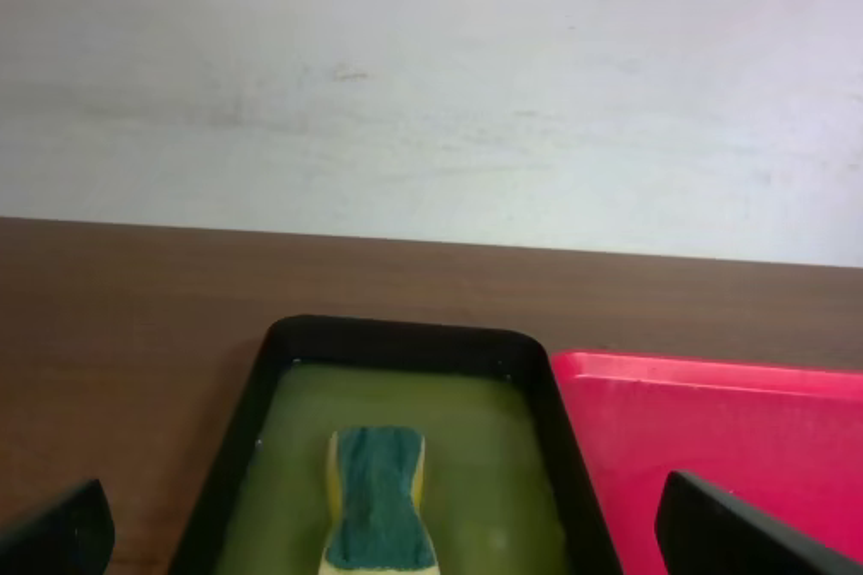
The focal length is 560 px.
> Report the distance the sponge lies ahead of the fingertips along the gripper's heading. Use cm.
9.6
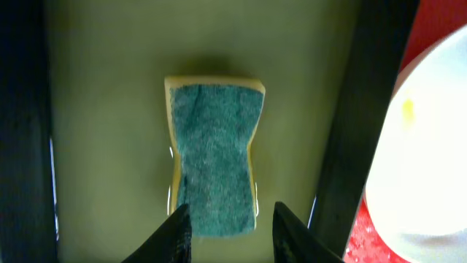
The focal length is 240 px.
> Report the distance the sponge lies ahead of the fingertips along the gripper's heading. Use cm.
4.4
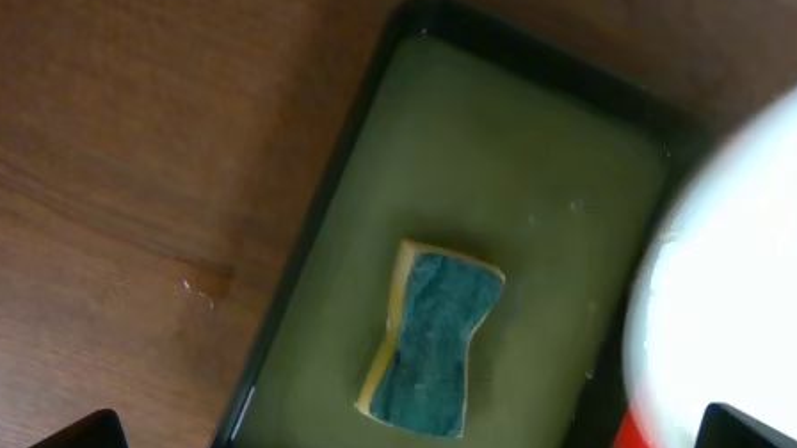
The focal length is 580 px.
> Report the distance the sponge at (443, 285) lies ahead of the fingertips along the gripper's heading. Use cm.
17.9
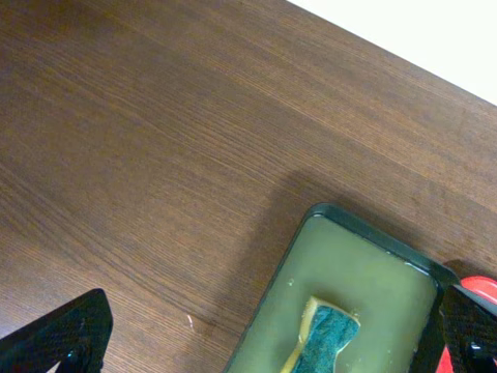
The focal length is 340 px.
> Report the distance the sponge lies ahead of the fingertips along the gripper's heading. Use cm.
17.0
